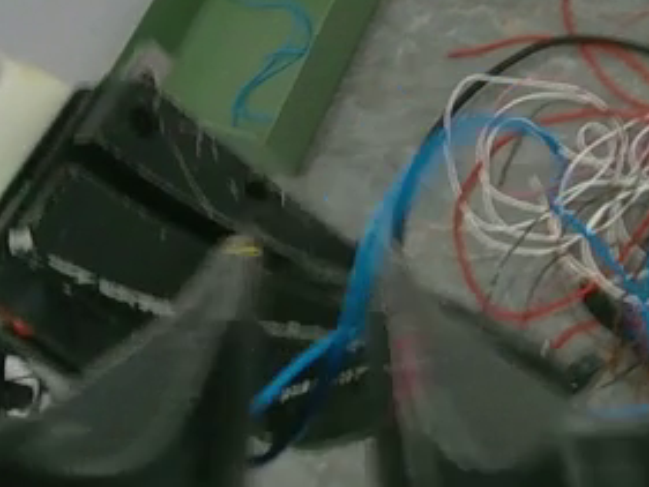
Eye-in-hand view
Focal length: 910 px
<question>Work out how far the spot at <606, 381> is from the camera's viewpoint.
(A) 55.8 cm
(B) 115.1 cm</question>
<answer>(A)</answer>
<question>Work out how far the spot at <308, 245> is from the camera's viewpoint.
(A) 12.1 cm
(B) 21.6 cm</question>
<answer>(B)</answer>
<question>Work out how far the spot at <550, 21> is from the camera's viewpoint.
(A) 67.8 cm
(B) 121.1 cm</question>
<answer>(A)</answer>
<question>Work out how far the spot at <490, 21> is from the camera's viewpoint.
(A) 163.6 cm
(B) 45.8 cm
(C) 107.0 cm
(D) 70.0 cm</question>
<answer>(D)</answer>
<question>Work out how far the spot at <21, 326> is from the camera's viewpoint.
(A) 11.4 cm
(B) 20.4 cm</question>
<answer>(B)</answer>
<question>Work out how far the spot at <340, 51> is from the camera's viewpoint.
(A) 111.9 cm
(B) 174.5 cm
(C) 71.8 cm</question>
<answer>(C)</answer>
